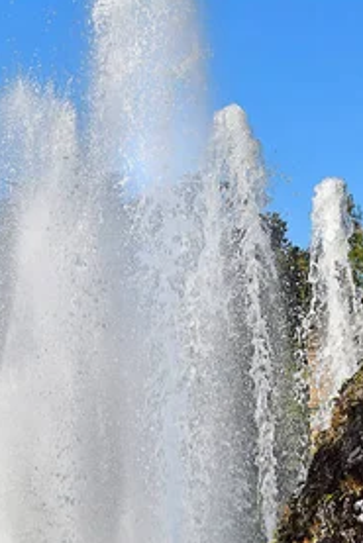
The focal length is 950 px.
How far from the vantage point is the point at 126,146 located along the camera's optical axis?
12397 mm

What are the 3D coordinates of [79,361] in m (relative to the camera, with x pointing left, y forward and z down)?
(1.19, 11.13, 1.05)

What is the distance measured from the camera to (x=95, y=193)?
13004 millimetres

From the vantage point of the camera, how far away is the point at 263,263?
1450 cm

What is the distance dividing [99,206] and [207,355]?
2.77 metres

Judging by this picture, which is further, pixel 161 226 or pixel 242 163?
pixel 242 163

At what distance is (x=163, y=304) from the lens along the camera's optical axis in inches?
468

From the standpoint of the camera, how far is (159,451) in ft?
35.1

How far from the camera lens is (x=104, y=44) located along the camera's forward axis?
1232 cm

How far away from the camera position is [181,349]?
11434mm

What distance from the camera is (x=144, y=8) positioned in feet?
40.0

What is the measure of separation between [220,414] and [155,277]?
2036 millimetres

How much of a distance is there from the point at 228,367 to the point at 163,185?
2.51 m

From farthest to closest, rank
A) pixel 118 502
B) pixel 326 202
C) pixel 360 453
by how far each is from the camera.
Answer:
pixel 326 202 → pixel 118 502 → pixel 360 453

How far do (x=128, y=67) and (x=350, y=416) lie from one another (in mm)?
9137

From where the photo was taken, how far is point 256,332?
14.1m

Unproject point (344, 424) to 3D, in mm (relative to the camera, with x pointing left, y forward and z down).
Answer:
(-619, 3731, 581)

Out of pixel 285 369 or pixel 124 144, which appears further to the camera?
pixel 285 369

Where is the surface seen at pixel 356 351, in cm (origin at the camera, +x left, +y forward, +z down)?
(-291, 1628, 133)

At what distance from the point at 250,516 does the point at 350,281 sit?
22.9 feet

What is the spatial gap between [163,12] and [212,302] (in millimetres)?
3805

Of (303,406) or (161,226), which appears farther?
(303,406)

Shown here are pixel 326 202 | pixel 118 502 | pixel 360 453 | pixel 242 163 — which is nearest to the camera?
pixel 360 453
